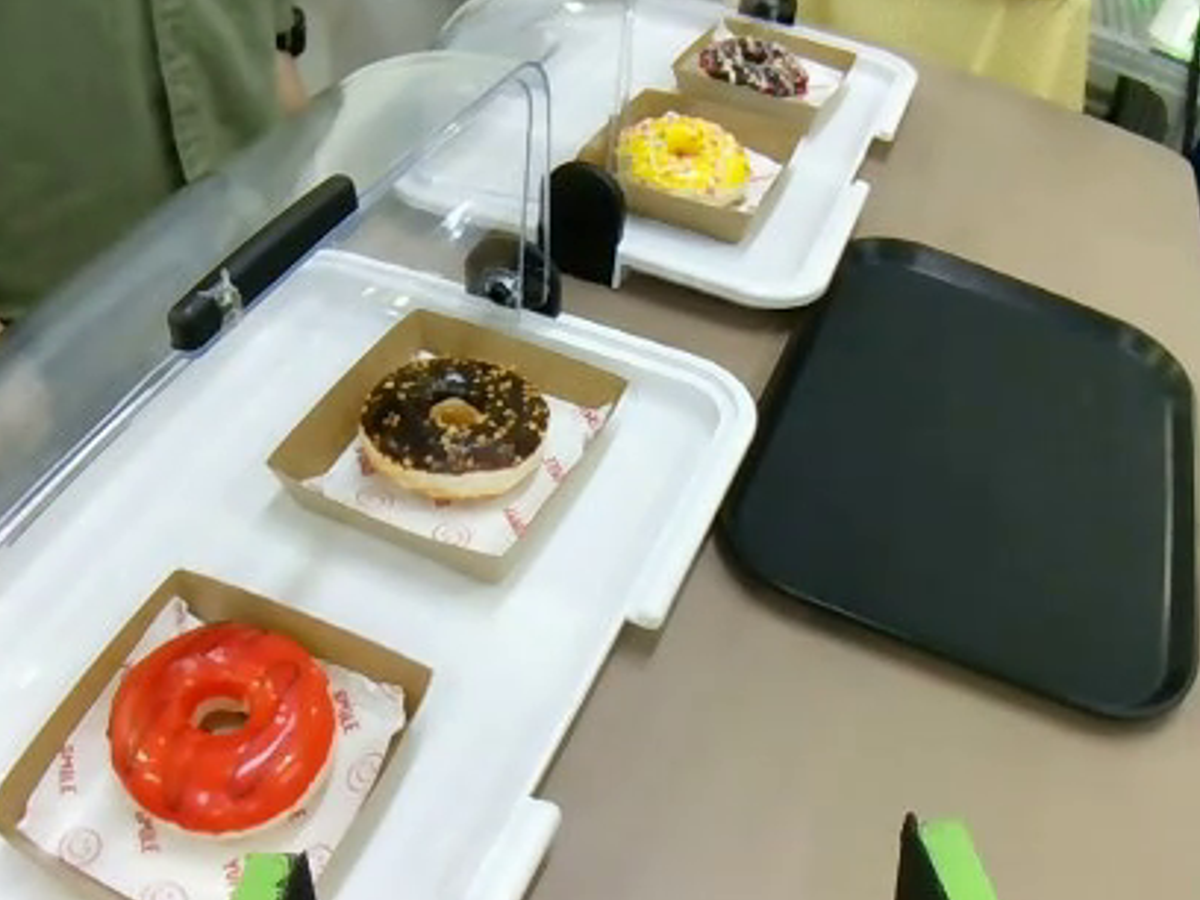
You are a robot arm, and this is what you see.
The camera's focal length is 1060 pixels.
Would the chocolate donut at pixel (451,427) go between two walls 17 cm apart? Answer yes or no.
yes

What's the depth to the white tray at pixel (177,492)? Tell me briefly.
Roughly 52.4 cm.

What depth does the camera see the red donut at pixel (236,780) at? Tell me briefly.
Maybe 38.8 cm.

